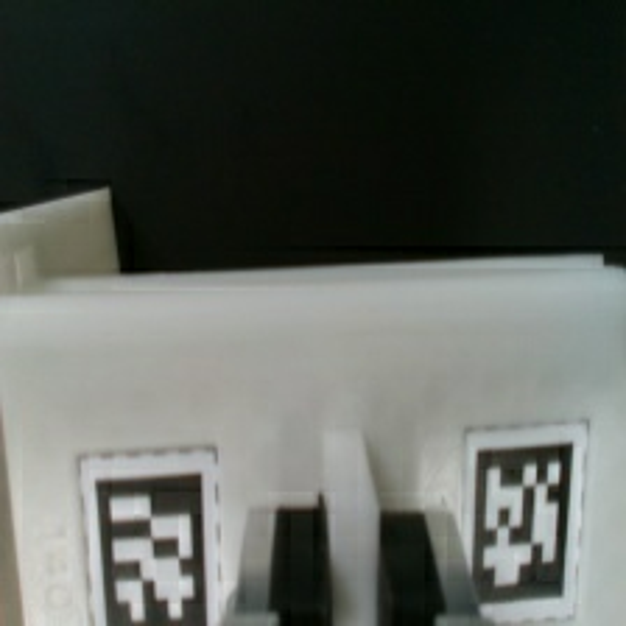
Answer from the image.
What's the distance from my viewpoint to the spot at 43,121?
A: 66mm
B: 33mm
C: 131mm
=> C: 131mm
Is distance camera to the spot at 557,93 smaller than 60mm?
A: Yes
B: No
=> B: No
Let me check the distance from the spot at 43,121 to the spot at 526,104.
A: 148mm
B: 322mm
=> A: 148mm
